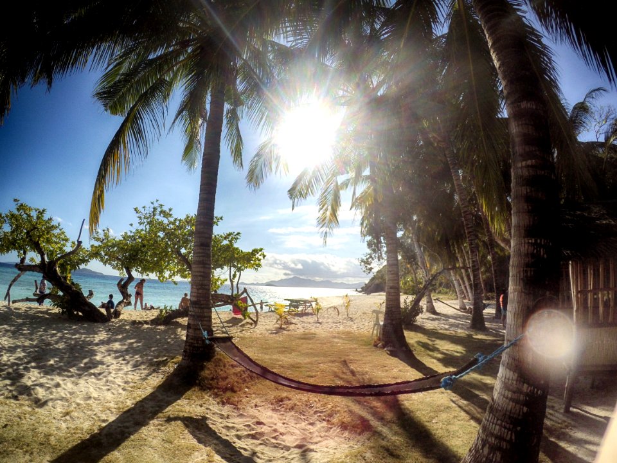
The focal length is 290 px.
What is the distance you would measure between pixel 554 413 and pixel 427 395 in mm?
1580

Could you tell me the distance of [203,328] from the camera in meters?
5.05

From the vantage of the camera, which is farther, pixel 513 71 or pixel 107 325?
pixel 107 325

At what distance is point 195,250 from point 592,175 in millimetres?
7446

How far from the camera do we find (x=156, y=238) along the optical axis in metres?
10.9

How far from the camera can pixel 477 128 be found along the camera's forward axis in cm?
433

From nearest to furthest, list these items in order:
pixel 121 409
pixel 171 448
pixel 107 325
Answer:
pixel 171 448 → pixel 121 409 → pixel 107 325

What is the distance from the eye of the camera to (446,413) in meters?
3.91

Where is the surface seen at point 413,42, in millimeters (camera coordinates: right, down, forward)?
(1760, -3169, 4883)

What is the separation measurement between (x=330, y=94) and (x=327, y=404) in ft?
23.6

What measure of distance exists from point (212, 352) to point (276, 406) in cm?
161

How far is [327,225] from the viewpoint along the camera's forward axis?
443 inches

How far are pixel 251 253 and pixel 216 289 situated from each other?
2148mm

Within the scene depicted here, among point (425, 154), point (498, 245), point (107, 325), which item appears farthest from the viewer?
point (498, 245)

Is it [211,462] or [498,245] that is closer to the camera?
[211,462]

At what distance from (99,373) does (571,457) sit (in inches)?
253

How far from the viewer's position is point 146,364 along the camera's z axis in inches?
219

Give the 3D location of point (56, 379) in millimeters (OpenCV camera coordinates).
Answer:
(-3822, 2235, 4418)

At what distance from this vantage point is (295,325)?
38.9 ft

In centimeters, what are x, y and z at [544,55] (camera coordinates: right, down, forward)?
(359, -267, 443)

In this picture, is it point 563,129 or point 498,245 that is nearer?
point 563,129

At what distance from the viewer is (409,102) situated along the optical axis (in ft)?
21.2

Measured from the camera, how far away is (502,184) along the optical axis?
13.8ft
